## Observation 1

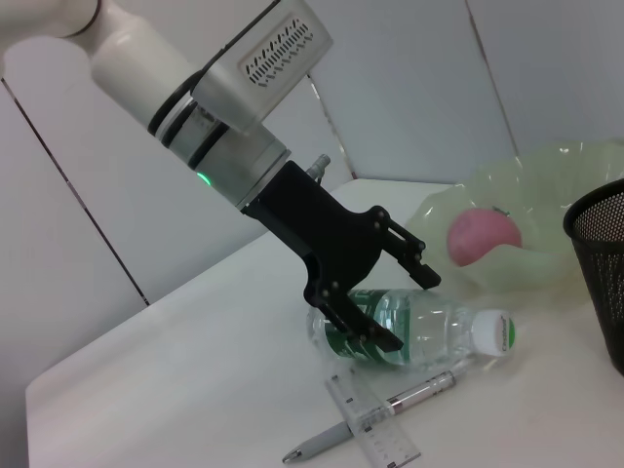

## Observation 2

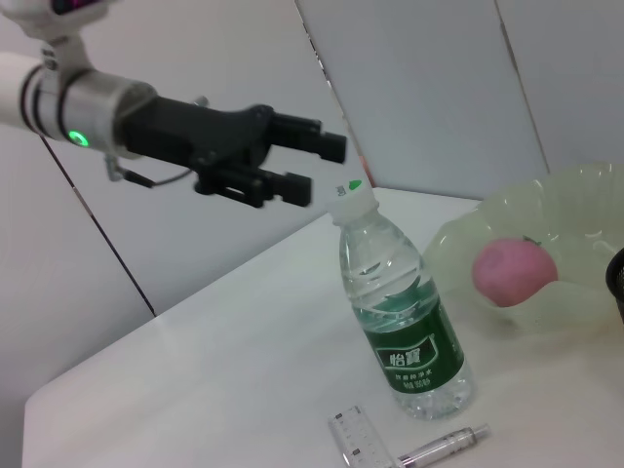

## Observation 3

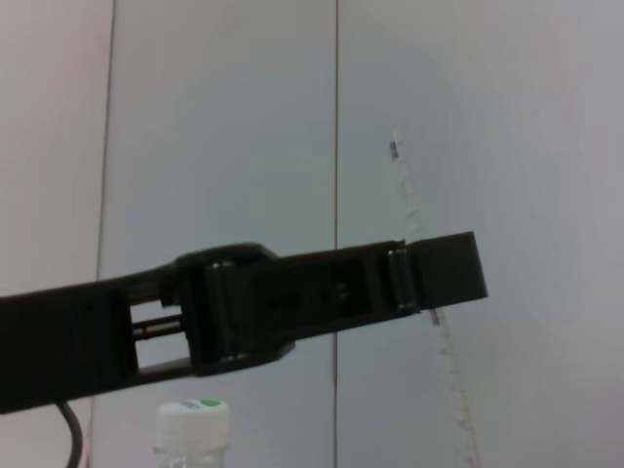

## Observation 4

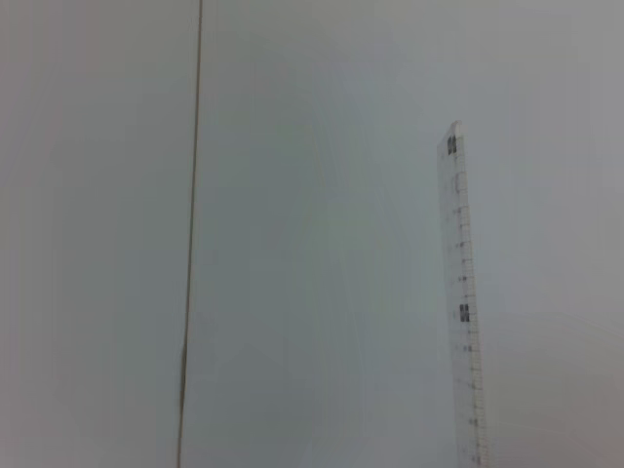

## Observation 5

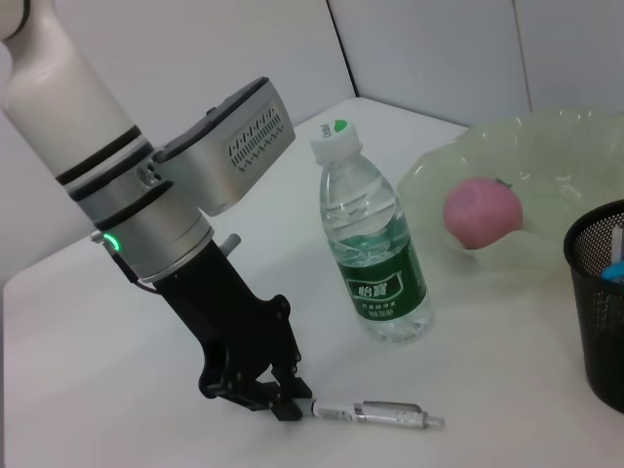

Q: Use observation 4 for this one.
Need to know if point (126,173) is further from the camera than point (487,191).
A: yes
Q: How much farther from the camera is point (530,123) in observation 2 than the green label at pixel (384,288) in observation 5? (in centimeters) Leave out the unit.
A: 17.0
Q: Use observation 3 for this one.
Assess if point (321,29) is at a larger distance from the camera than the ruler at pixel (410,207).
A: yes
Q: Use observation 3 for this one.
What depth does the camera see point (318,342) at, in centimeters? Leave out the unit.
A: 56.3
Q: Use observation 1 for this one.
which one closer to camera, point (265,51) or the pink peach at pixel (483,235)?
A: point (265,51)
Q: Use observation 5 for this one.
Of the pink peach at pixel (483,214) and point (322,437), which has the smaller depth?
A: point (322,437)
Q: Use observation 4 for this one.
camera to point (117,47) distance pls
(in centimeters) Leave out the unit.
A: 58.3
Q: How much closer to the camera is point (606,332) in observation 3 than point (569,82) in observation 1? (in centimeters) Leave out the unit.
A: 14.9
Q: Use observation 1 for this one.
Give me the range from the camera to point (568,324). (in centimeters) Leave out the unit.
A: 44.2
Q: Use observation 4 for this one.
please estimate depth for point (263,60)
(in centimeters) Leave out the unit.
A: 48.6
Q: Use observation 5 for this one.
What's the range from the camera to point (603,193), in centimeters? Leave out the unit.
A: 52.7
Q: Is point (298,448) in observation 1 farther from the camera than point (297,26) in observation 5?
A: no
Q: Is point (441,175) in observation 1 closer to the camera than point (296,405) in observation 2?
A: no
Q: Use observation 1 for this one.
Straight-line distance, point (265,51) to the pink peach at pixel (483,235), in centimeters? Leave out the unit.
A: 27.9
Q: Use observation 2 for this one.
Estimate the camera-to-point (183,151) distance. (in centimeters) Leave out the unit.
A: 39.9
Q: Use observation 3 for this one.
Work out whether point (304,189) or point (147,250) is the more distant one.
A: point (147,250)
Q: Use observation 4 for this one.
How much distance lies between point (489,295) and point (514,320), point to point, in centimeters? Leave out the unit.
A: 2.0
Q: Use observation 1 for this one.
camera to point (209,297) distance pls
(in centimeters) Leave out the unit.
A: 81.6
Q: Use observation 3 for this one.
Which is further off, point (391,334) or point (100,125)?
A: point (100,125)
